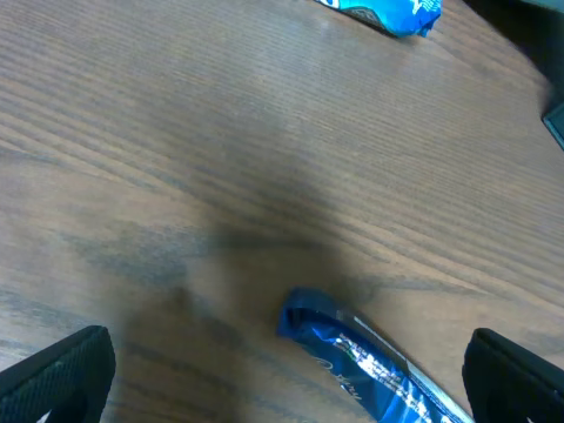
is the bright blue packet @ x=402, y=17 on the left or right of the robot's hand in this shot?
right
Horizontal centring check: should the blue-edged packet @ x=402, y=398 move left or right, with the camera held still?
left
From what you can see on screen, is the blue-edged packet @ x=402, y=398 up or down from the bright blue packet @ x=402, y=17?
down
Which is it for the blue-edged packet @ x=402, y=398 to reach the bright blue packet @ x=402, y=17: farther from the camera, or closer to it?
farther
